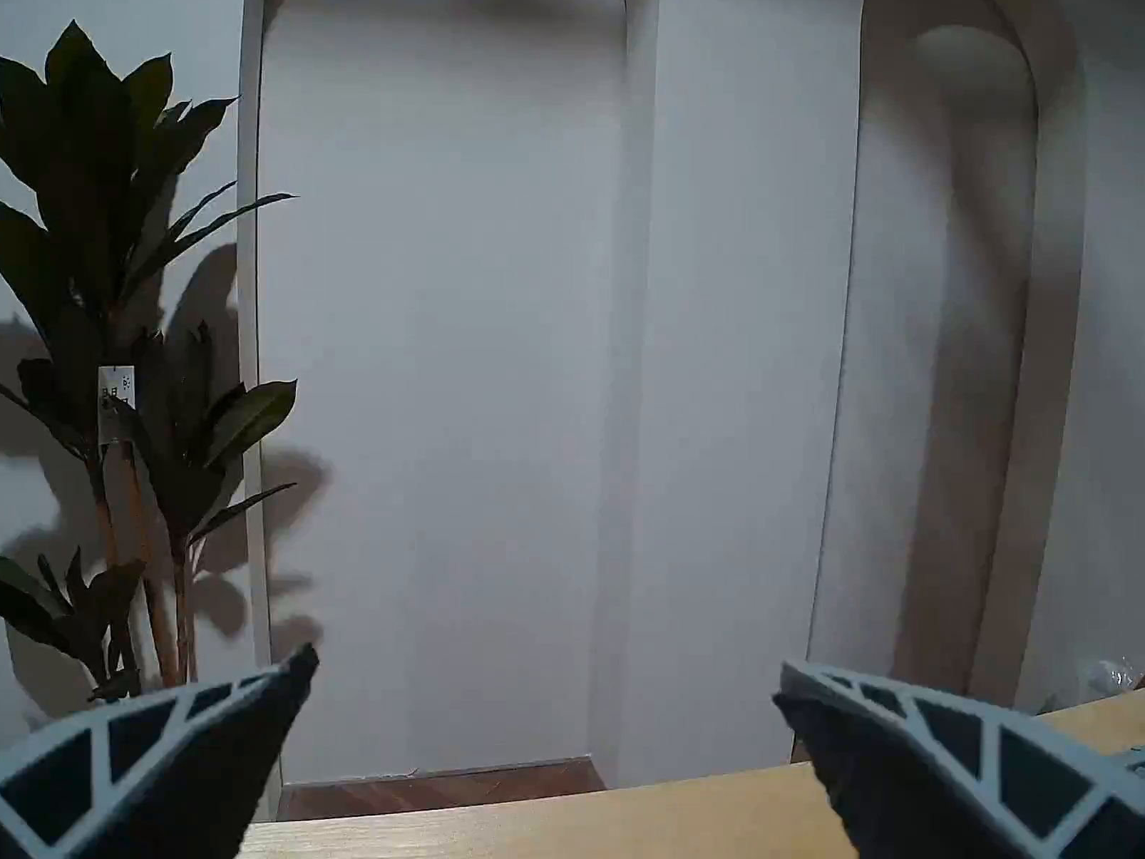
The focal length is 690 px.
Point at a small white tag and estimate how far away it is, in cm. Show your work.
Position in the image: (115, 376)
Edges: (116, 365), (116, 441)
Size in the image = 441 - 365 = 76 px
Real size ~ 12.4 cm
Distance from the camera = focal length * real size / size in the image = 690 * 12.4 / 76 = 112.6 cm
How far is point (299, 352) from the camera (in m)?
1.477
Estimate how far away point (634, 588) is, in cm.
156.9
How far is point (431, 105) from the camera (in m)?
1.440
